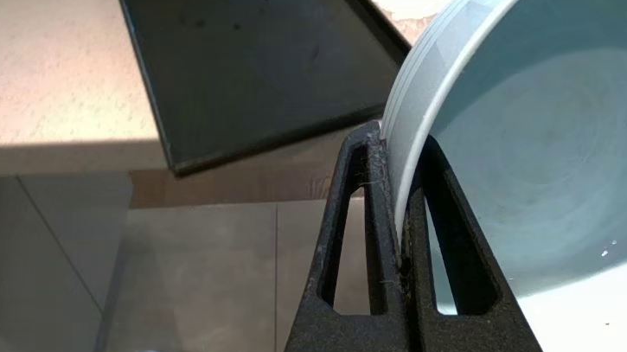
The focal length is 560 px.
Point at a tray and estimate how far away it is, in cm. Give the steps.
Location: (268, 48)
Opposite edges: (140, 68), (369, 1)
Size in pixels = sqrt((369 - 140)**2 + (68 - 1)**2) = 239 px
Physical size ~ 24.3 cm
Distance from the camera = focal length * physical size / size in pixels = 560 * 24.3 / 239 = 56.9 cm
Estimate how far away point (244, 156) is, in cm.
45.3
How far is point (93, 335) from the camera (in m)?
1.13
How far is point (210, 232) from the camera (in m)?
1.44
